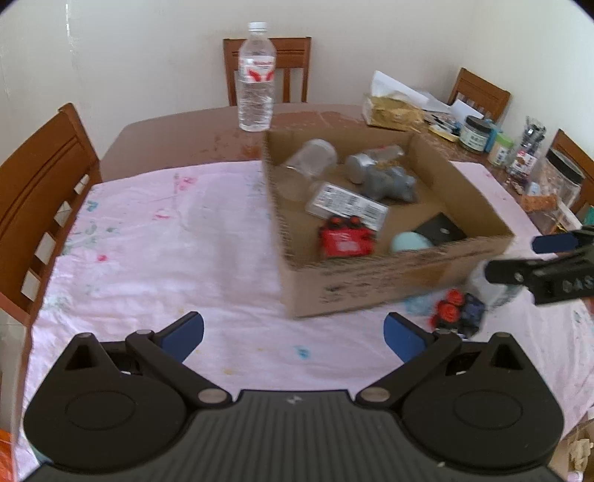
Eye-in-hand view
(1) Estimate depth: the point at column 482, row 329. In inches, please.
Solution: 9.4 inches.
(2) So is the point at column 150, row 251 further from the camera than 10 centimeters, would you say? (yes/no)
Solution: Yes
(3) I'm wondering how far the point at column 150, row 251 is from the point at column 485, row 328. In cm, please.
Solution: Just about 38.0 centimeters.
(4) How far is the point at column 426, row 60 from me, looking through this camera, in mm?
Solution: The point at column 426, row 60 sits about 1121 millimeters away.
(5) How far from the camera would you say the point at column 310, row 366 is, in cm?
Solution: Depth: 21.5 centimeters.
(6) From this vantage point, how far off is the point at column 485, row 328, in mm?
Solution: That's 238 millimeters.
